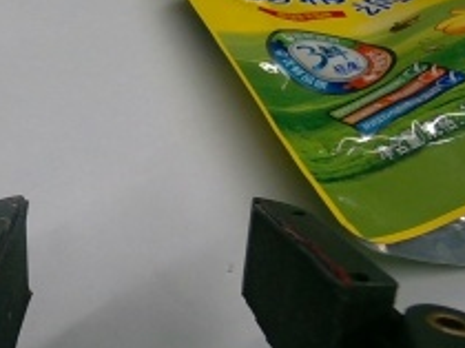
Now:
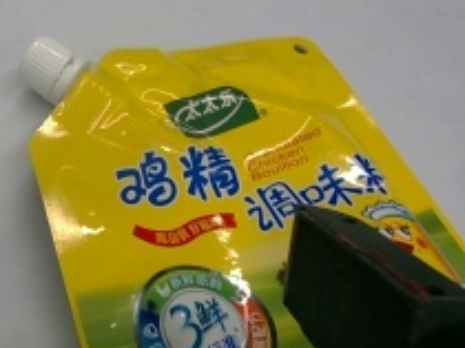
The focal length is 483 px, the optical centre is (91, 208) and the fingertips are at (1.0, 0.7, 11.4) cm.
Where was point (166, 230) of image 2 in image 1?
[285, 12]
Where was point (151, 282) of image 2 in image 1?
[277, 32]
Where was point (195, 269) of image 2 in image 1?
[314, 32]
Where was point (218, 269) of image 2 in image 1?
[333, 33]
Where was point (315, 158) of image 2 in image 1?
out of view
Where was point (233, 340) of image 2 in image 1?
[355, 64]
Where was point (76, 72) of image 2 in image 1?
out of view
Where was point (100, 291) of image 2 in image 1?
[238, 33]
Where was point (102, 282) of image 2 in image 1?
[238, 28]
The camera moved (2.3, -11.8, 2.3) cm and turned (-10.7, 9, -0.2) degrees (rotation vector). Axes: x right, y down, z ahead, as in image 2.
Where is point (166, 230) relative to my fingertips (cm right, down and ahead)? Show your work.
Match in image 1: (285, 12)
Lens distortion: small
With the camera's turn undone = (285, 12) rotated by (10.7, -9, 0.2) degrees = (216, -89)
Disparity in y = -89 - 230 = -319 px
Pixels from centre = -89 - 208 = -297 px
Depth = (focal length * move down - pixels from centre * move ahead) / disparity = (483 * (-11.8) - (-297) * 2.3) / (-319) = (-5699.4 - (-683.1)) / (-319) = -5016.3 / (-319) = 15.7 cm
Right of the camera = (x - centre x) * depth / focal length = (166 - 91) * 15.7 / 483 = 2.4 cm
Down from the camera = (y - centre y) * depth / focal length = (230 - 208) * 15.7 / 483 = 0.7 cm
Offset = (right, down, depth) - fingertips = (2.4, 0.7, 15.7) - (1.0, 0.7, 11.4) = (1.4, 0.0, 4.3) cm
Between the fingers? no
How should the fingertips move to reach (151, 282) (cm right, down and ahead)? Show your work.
Match in image 1: (277, 32)
Lens distortion: small
With the camera's turn undone = (277, 32) rotated by (10.7, -9, 0.2) degrees = (207, -67)
Disparity in y = -67 - 282 = -349 px
Pixels from centre = -67 - 208 = -275 px
Depth = (focal length * move down - pixels from centre * move ahead) / disparity = (483 * (-11.8) - (-275) * 2.3) / (-349) = (-5699.4 - (-632.5)) / (-349) = -5066.9 / (-349) = 14.5 cm
Right of the camera = (x - centre x) * depth / focal length = (151 - 91) * 14.5 / 483 = 1.8 cm
Down from the camera = (y - centre y) * depth / focal length = (282 - 208) * 14.5 / 483 = 2.2 cm
Offset = (right, down, depth) - fingertips = (1.8, 2.2, 14.5) - (1.0, 0.7, 11.4) = (0.8, 1.5, 3.1) cm
Between the fingers? no
